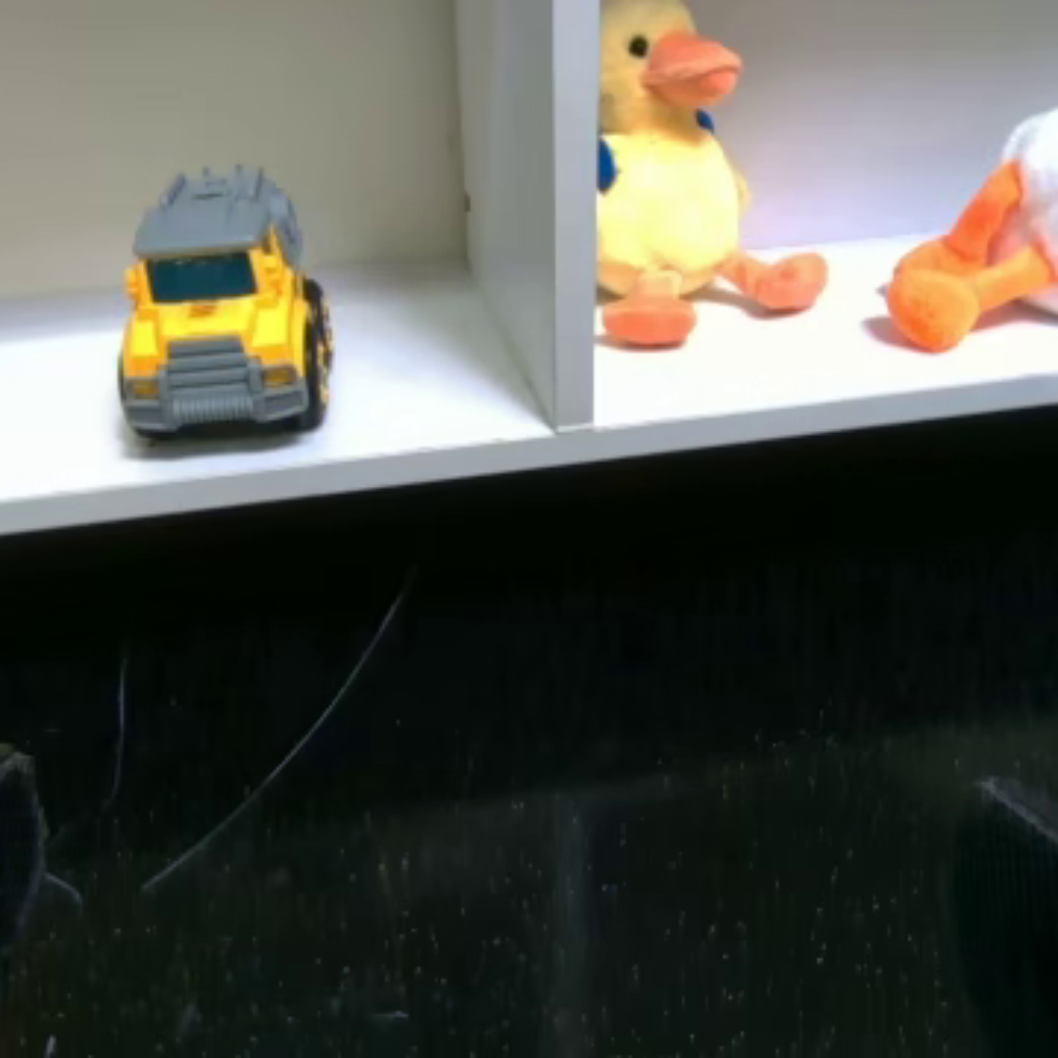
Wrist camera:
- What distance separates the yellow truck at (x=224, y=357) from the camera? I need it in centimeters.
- 29.0 cm
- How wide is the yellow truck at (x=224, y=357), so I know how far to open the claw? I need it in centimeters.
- 6.4 cm
